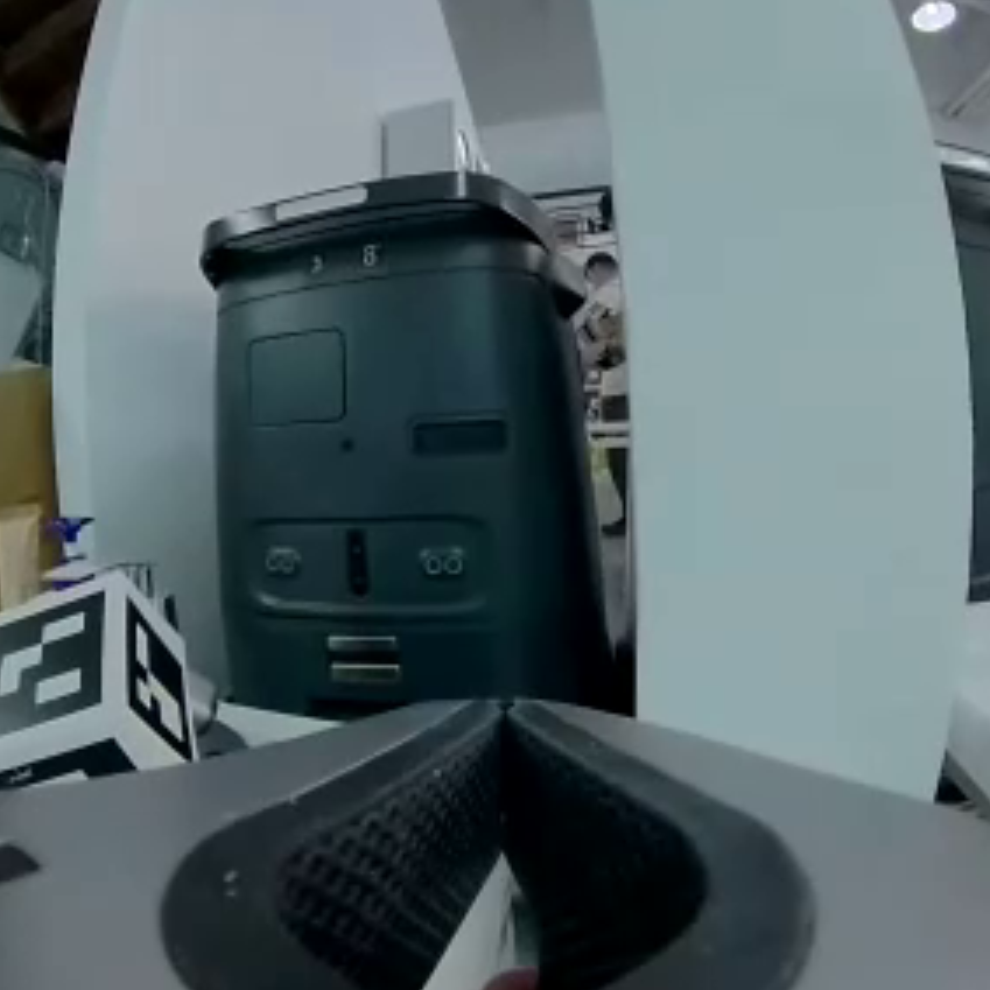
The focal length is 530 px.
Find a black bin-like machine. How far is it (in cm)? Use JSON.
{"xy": [411, 547], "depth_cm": 66.8}
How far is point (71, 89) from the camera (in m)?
1.605
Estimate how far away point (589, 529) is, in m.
0.754
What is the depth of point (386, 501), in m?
0.671
